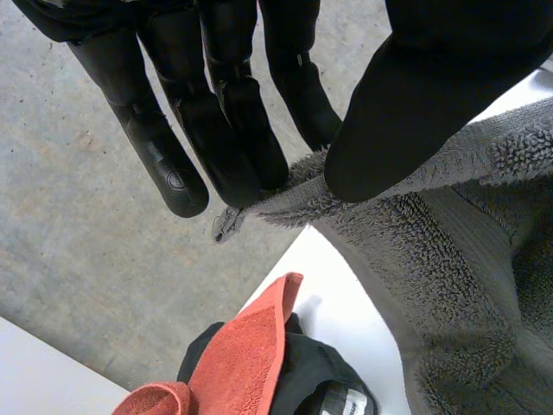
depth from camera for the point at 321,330 approx. 15 inches
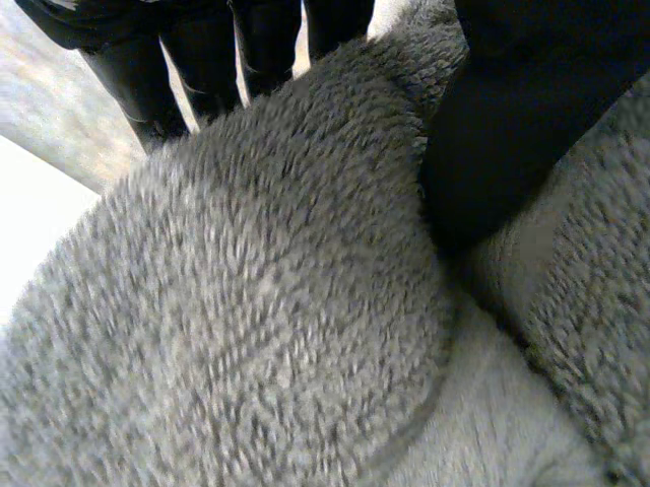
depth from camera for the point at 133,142 approx. 17 inches
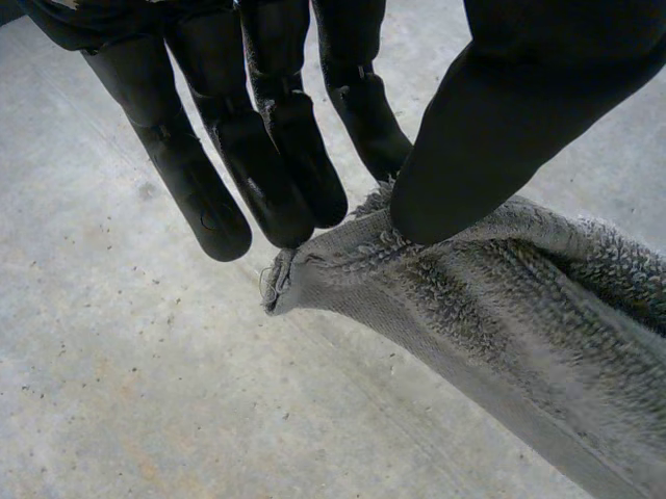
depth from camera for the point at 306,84 approx. 42 inches
